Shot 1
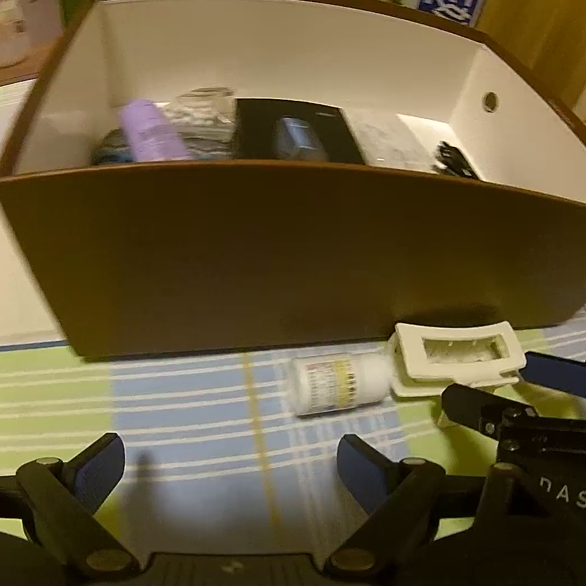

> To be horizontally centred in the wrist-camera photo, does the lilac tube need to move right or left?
right
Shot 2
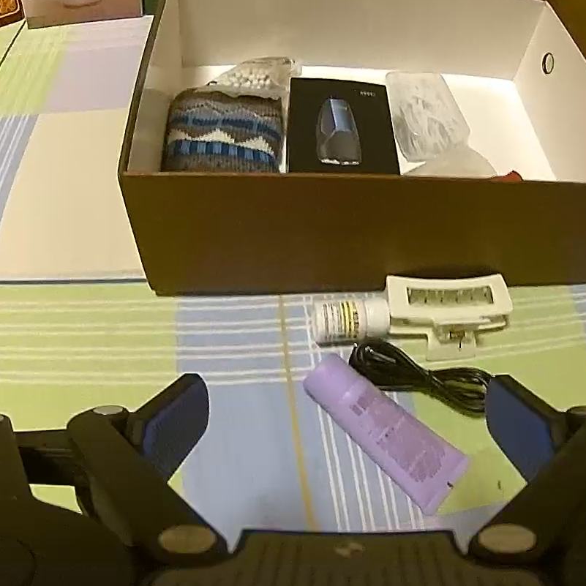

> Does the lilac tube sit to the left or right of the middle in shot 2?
right
